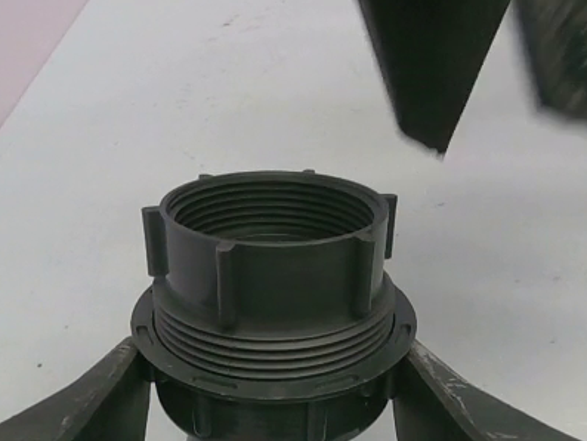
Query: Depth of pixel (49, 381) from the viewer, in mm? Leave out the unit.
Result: 402
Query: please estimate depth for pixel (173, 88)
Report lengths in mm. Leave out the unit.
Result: 566
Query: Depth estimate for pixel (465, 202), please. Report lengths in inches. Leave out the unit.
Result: 15.0
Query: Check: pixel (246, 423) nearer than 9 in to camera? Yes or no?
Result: yes
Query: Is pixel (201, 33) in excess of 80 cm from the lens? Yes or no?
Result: no
